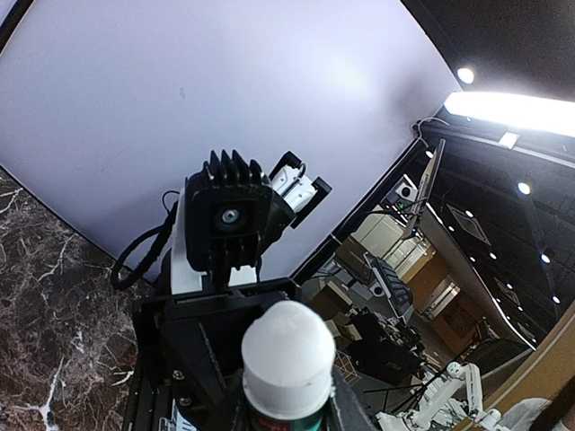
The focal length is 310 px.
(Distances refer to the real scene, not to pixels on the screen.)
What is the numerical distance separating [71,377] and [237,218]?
41.4 cm

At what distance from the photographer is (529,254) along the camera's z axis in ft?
12.019

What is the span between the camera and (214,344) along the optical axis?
0.156 meters

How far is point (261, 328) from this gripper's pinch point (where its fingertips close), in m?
0.039

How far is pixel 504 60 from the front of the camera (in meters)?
1.630

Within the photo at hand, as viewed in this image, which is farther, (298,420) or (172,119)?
(172,119)

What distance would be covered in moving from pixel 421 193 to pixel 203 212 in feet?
1.986

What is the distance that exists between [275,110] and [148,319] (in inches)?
23.16

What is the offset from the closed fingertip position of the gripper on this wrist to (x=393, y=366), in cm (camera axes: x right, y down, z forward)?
(133.8, 172.1, 309.5)

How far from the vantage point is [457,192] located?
4.485 metres

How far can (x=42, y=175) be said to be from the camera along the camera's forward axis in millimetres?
605

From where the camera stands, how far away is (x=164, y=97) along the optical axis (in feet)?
2.002

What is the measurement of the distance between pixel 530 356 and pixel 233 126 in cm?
255.7

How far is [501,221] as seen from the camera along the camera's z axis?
390.6 cm

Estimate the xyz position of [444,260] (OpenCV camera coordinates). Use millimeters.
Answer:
(3244, 872, 5458)

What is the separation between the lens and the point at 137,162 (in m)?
0.648

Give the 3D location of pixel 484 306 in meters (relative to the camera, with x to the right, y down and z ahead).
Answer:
(4.376, 1.921, 5.394)

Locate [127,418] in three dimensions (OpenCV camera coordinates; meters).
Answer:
(-0.224, 0.297, 0.347)

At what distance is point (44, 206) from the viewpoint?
57.0cm

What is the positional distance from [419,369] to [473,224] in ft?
8.912

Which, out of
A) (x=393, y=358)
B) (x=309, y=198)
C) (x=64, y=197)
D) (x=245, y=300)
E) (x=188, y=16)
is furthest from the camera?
(x=393, y=358)

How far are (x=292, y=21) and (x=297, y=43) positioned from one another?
56 mm

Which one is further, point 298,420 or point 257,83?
point 257,83

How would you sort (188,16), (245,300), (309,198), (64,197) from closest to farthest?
(245,300) < (309,198) < (188,16) < (64,197)

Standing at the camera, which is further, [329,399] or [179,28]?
[179,28]

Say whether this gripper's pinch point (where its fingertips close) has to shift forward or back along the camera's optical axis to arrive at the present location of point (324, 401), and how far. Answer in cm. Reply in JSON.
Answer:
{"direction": "back", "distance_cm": 2.3}

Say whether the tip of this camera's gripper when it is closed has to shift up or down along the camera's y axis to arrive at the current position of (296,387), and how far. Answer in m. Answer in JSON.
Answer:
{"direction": "up", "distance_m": 0.017}
